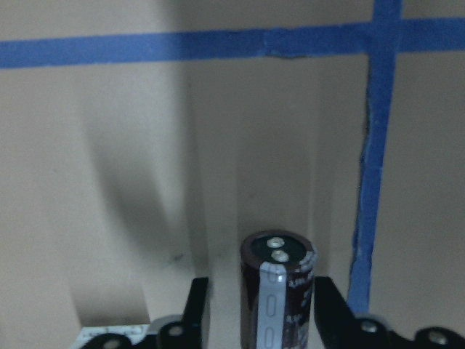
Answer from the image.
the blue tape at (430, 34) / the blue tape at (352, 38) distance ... 1 inch.
